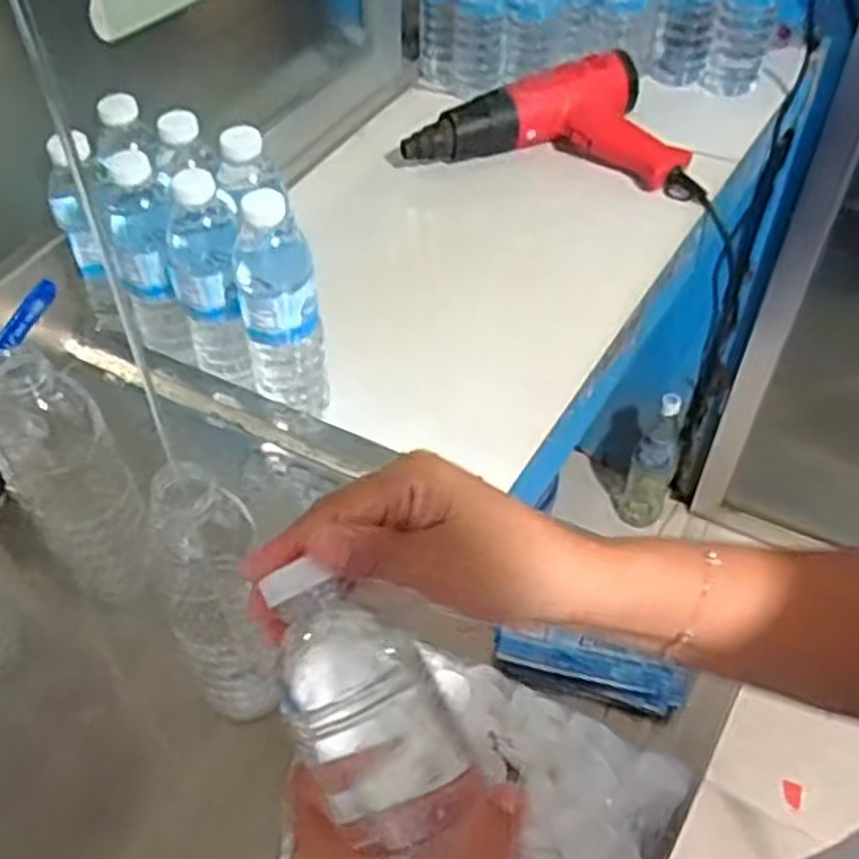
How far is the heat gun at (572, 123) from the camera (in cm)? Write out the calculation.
Endpoints: (398, 148), (705, 191)
Real size ≈ 34.4 cm
Apparent size = √((705 - 398)² + (191 - 148)²) = 310 px
Focal length ≈ 880 px
Distance = focal length × real size / apparent size = 880 × 34.4 / 310 = 97.7 cm
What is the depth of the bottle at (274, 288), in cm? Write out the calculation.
Endpoints: (263, 188), (297, 411)
Real size ≈ 17.6 cm
Apparent size = √((297 - 263)² + (411 - 188)²) = 226 px
Distance = focal length × real size / apparent size = 880 × 17.6 / 226 = 68.5 cm
